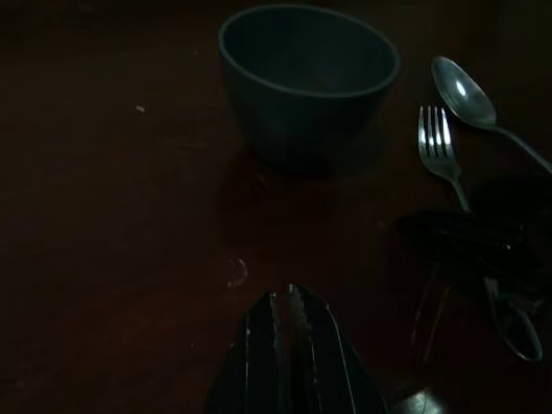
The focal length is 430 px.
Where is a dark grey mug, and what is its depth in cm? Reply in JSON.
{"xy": [309, 70], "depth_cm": 28.2}
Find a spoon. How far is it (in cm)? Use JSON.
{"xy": [462, 94], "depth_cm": 33.3}
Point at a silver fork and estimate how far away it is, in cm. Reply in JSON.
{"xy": [516, 327], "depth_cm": 22.0}
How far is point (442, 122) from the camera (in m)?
0.326
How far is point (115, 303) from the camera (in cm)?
20.5
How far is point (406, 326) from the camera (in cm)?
21.4
